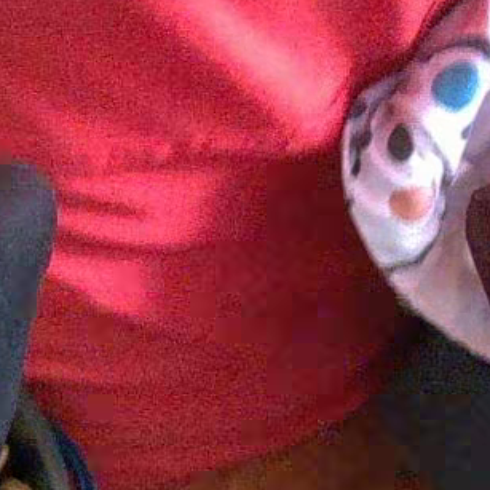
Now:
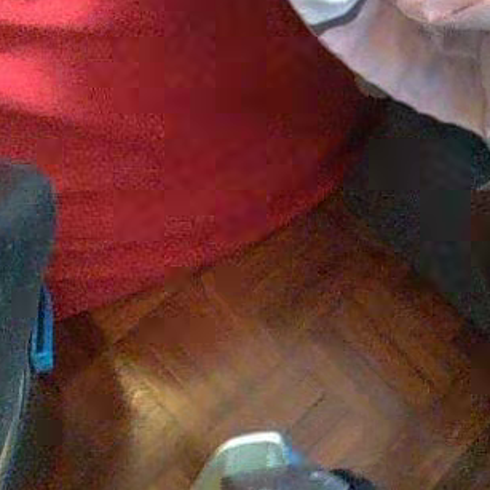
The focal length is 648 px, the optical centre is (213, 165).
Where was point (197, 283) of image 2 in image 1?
[224, 485]
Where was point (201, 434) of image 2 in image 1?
out of view
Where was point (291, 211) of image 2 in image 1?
[324, 419]
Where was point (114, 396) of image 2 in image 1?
out of view
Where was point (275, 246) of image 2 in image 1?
[304, 454]
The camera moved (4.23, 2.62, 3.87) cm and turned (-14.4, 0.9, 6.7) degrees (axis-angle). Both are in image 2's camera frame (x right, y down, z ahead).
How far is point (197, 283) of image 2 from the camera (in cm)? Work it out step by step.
In image 1: (224, 485)
Lens distortion: small
With the camera's turn undone = (224, 485) rotated by (14.4, -0.9, -6.7) degrees = (238, 299)
Shift in x = 238 - 197 = 41 px
Pixels from centre = 238 - 213 = 25 px
Depth = (focal length × move right - pixels from centre × move ahead) / shift = (648 × 4.23 - 25 × 3.87) / 41 = (2741.04 - 96.75) / 41 = 2644.29 / 41 = 64.5 cm
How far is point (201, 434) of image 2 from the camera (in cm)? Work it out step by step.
In image 1: out of view, so can't triangulate
Depth by eye ≈ 59.3 cm
